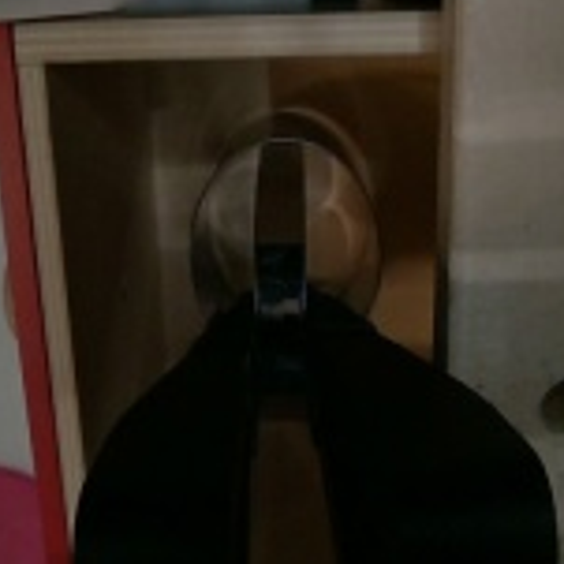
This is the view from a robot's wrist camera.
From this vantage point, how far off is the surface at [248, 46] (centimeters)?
It's 12.1cm away.

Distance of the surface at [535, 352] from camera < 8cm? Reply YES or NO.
NO

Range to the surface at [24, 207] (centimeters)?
The camera is 12.0cm from the surface at [24, 207].

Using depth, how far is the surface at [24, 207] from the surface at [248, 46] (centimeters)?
About 5.4cm, straight-line.

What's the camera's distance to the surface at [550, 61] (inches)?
That's 4.3in.

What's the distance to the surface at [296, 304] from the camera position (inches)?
4.6in from the camera.

